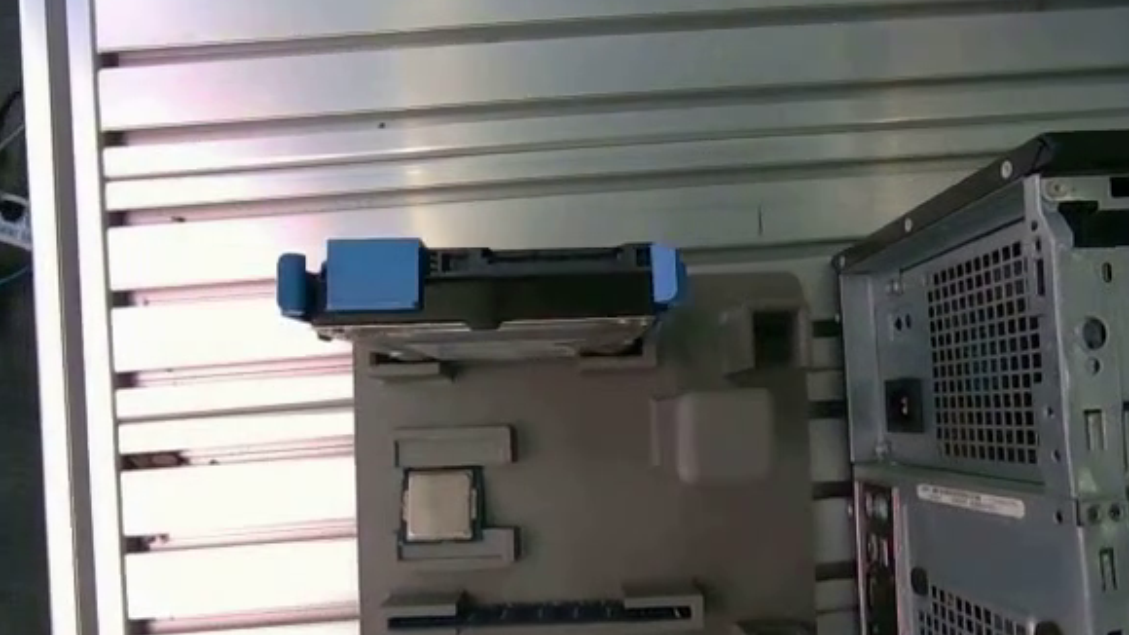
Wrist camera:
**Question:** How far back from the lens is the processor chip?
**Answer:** ~14.1 inches

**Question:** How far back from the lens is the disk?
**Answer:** ~8.8 inches

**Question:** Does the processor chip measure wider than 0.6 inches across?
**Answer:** yes

